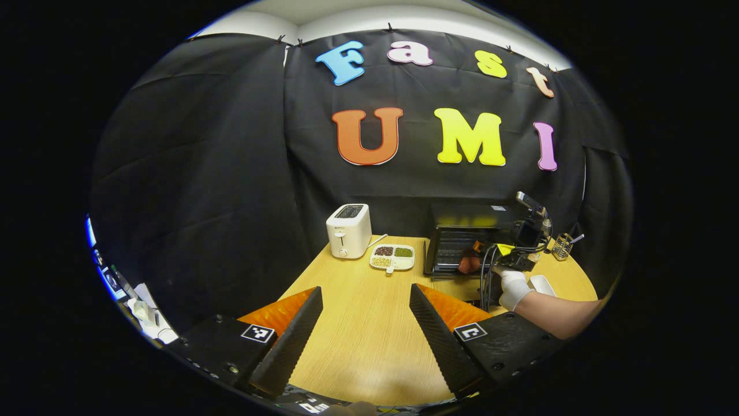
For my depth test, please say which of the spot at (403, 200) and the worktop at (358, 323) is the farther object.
the spot at (403, 200)
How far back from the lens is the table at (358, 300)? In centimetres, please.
43.8 cm
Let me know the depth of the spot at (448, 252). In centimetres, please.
51.6 cm
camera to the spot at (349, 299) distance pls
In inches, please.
17.5 in
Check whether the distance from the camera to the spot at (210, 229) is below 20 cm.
no
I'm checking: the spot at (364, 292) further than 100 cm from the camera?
no
